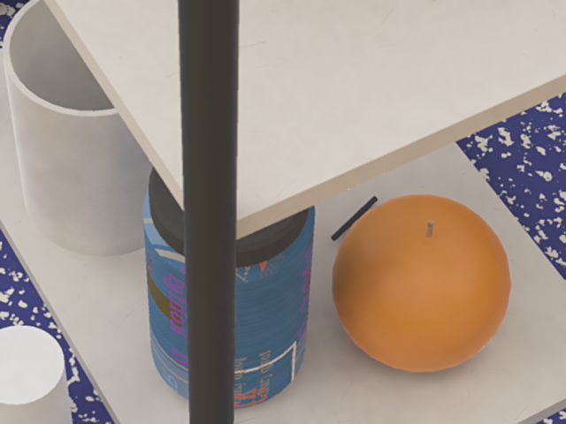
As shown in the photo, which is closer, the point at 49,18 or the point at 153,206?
the point at 153,206

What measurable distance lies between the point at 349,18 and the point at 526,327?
0.930ft

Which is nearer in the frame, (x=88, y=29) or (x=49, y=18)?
(x=88, y=29)

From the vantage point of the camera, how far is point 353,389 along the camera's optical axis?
83.4 cm

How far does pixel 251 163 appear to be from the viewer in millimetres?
580

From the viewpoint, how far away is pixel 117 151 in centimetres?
80.9

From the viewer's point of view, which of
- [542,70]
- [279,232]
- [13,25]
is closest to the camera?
[542,70]

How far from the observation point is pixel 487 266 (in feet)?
2.610

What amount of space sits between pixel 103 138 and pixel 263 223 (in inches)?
9.32

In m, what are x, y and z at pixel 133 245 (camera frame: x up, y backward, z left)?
(-0.016, -0.871, 0.073)

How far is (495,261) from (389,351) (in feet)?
0.205

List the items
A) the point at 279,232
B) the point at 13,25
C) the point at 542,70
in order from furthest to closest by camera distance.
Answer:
the point at 13,25
the point at 279,232
the point at 542,70

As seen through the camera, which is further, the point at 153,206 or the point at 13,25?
the point at 13,25

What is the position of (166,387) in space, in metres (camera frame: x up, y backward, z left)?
(-0.082, -0.831, 0.054)

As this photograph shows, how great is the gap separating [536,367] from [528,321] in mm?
25

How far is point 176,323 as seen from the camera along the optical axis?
2.537ft

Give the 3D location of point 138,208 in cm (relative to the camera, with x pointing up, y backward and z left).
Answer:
(0.2, -84.9, 6.9)

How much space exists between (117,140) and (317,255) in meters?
0.130

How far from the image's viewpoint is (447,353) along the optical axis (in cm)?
79.9

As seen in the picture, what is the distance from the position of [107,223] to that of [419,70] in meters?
0.283

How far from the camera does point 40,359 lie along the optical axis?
2.510 ft

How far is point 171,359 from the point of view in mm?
803

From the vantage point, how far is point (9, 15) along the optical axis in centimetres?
97.8
